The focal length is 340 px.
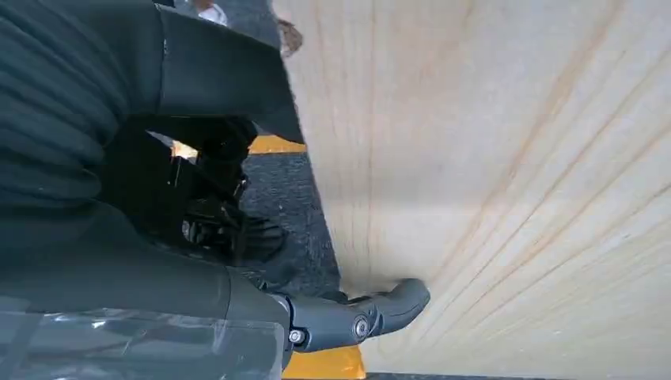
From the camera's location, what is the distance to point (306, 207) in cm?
81.4

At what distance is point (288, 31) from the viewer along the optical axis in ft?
0.21
